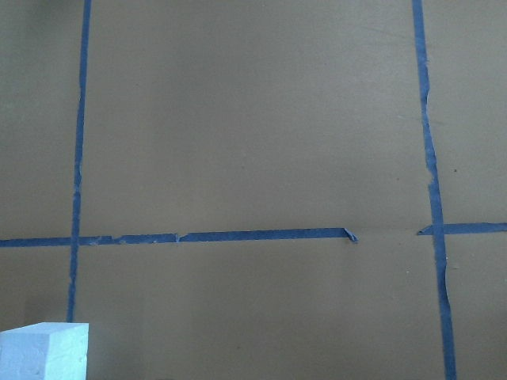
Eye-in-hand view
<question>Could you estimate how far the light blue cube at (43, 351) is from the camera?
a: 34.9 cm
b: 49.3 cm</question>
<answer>a</answer>
